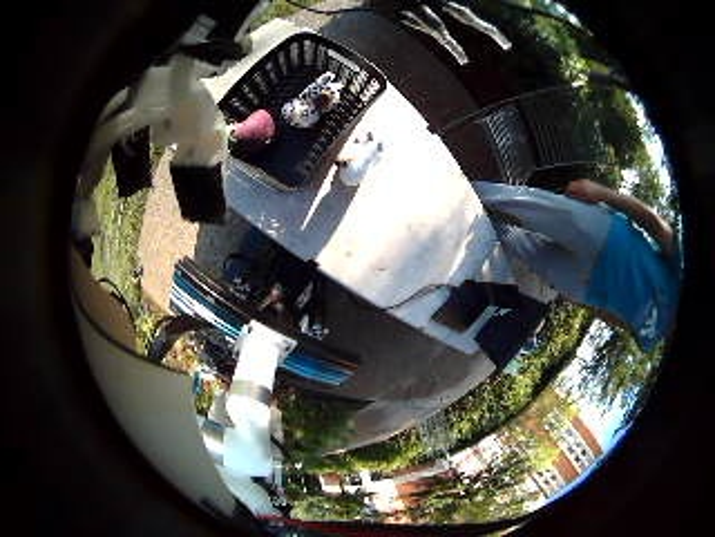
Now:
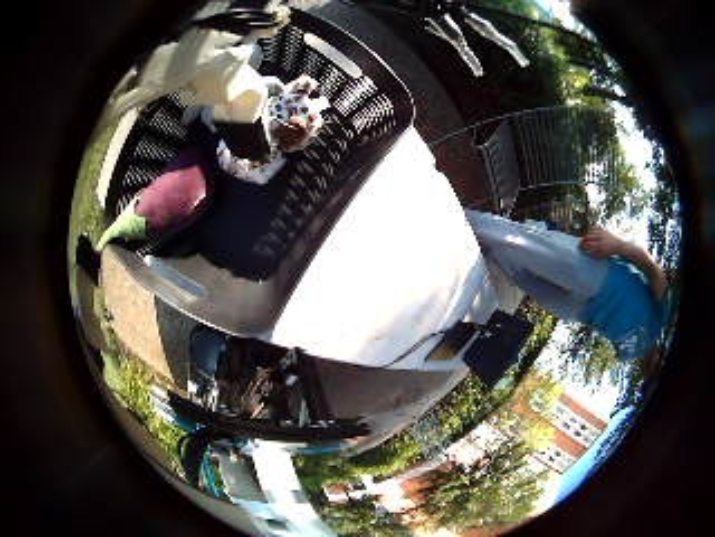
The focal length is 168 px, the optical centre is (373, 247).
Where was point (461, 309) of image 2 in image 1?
[468, 269]
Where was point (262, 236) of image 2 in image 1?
[300, 161]
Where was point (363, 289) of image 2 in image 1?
[368, 213]
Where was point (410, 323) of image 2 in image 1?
[412, 262]
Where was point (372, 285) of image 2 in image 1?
[375, 211]
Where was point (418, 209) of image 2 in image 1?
[413, 157]
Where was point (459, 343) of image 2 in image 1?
[469, 312]
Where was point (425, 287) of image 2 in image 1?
[425, 227]
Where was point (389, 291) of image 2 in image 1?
[390, 221]
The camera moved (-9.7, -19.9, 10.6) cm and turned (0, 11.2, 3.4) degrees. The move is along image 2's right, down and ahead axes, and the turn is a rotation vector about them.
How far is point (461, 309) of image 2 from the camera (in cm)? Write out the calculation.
Match in image 1: (468, 269)
Lens distortion: too large to triangulate
Depth ≈ 67.1 cm
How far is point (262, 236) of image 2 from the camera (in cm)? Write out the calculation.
Match in image 1: (300, 161)
Lens distortion: too large to triangulate
Depth ≈ 25.0 cm
